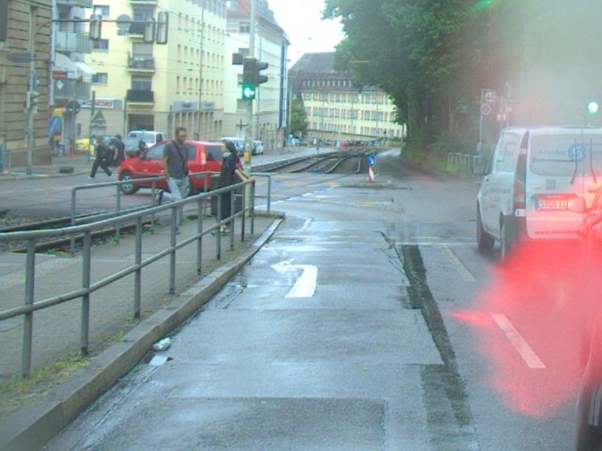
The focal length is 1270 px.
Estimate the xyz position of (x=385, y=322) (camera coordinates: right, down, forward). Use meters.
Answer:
(0.74, 0.81, 11.25)

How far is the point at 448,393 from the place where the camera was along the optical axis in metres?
7.94

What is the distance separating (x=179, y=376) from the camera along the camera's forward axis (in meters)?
8.83

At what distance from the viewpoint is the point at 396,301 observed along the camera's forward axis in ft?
42.4

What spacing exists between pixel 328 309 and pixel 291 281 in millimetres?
2711

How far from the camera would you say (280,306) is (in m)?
12.8

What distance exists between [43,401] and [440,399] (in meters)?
2.32

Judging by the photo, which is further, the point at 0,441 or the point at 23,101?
the point at 23,101

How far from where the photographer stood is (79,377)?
318 inches

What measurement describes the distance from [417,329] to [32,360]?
3.33 metres

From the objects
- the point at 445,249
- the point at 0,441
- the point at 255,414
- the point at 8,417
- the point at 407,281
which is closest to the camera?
the point at 0,441

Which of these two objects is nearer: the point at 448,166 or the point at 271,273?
the point at 271,273

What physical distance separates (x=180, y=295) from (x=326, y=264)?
4.17m

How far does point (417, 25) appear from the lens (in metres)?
74.6

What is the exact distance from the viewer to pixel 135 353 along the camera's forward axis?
915cm

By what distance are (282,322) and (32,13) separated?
51154 millimetres

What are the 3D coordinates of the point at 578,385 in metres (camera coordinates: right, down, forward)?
(1.01, 0.56, 4.59)

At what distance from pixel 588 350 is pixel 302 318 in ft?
23.4

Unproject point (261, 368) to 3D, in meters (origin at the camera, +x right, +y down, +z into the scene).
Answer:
(-0.27, 0.95, 9.11)

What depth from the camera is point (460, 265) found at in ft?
55.0

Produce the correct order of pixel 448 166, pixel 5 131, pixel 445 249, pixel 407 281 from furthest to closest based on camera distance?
pixel 448 166 → pixel 5 131 → pixel 445 249 → pixel 407 281

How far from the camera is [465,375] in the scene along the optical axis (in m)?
8.56
